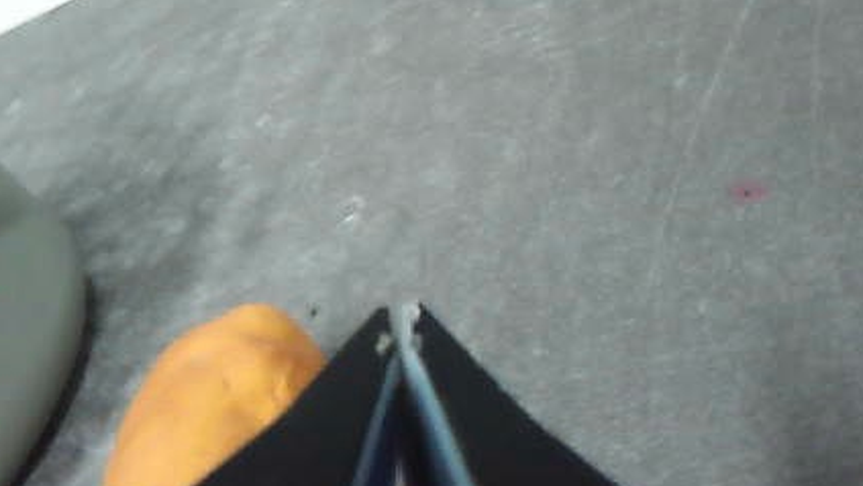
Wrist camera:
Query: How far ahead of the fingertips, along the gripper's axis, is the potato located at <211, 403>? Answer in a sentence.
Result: The potato located at <211, 403> lies ahead of the gripper tips, along the gripper axis, by 0.07 m.
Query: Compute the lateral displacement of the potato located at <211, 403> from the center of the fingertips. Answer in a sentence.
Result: Measured left/right from the fingertips, the potato located at <211, 403> sits 0.05 m left.
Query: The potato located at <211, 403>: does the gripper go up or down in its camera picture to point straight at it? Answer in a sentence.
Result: In the camera picture, the jaws need to travel toward the potato located at <211, 403> by going down.
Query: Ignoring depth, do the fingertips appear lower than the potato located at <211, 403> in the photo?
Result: No.
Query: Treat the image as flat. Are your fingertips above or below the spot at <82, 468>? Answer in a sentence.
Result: In the image, the fingertips are above the spot at <82, 468>.
